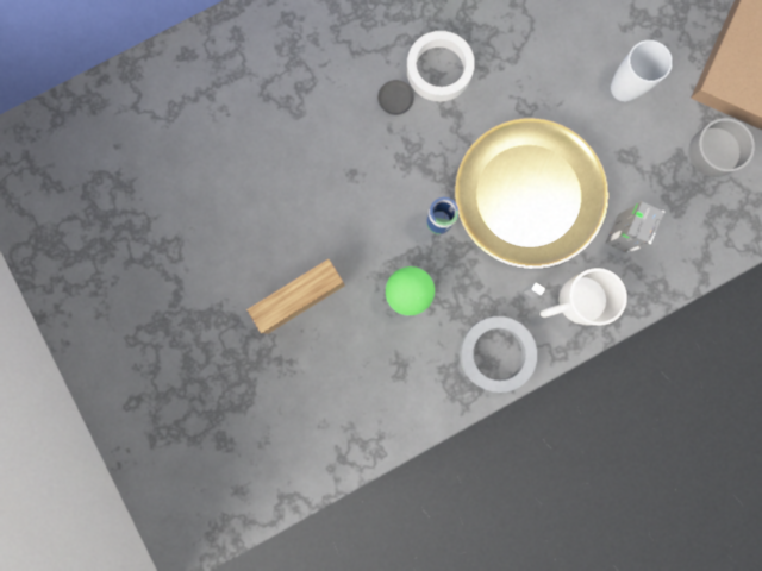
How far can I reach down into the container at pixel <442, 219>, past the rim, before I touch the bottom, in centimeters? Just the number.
6.7
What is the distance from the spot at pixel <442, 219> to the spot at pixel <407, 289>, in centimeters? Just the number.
14.1
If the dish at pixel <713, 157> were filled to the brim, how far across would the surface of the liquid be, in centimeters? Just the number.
7.4
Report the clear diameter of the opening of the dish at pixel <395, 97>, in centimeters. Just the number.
5.4
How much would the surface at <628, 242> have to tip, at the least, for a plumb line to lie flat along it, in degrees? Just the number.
0
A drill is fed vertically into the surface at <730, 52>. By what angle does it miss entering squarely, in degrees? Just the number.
0
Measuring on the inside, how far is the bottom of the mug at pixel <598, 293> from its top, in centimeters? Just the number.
6.0
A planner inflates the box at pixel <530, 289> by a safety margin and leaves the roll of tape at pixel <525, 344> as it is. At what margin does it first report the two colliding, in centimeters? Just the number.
4.5
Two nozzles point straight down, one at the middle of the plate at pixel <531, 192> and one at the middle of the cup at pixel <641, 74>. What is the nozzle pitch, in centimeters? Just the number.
22.7
